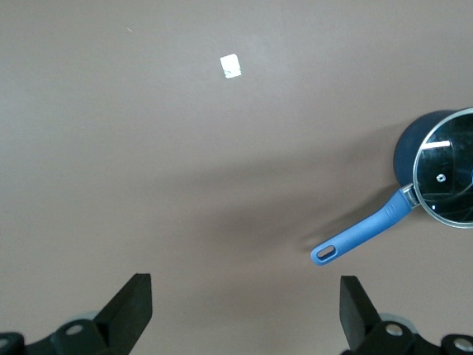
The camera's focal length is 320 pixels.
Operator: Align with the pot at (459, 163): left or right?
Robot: right
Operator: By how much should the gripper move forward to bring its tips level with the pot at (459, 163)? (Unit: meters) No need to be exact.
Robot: approx. 0.28 meters
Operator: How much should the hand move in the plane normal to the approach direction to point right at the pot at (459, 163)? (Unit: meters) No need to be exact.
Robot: 0.28 meters right; 0.03 meters up
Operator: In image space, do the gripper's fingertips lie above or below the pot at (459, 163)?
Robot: below
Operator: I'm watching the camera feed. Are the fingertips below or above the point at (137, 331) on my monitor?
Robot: above
